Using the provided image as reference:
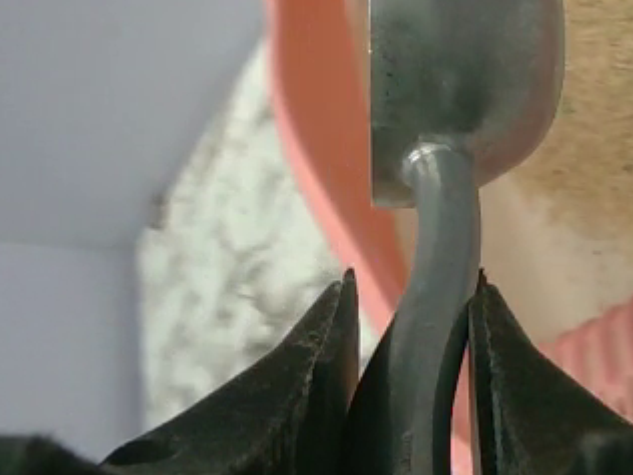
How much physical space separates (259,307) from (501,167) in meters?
0.56

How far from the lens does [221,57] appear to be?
81.7 centimetres

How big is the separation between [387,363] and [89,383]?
905 mm

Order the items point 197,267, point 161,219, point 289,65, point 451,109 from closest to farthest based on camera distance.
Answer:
point 451,109 < point 289,65 < point 197,267 < point 161,219

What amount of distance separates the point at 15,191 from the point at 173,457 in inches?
37.13

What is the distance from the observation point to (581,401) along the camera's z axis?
0.09 metres

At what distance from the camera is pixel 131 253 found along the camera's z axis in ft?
3.56

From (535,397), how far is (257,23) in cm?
73.6

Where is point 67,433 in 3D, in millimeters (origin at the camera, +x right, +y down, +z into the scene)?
(-270, 216, 931)

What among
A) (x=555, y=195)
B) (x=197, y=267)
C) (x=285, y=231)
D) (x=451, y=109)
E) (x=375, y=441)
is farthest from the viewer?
(x=197, y=267)

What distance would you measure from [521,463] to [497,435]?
0.02 metres

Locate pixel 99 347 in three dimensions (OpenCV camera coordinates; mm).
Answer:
(-255, 131, 1001)

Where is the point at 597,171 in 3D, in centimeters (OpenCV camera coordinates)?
(13.6, -3.2, 36.4)

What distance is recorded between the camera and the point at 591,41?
0.38m

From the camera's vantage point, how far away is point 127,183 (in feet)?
3.19

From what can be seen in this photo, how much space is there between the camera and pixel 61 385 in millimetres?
958

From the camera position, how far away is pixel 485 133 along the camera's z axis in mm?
148

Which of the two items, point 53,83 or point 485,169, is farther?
point 53,83

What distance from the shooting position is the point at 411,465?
109 mm

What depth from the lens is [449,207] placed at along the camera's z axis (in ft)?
0.46

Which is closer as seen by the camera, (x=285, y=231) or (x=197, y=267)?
(x=285, y=231)

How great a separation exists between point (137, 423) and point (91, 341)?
11.6 cm

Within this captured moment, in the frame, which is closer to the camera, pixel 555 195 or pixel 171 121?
pixel 555 195
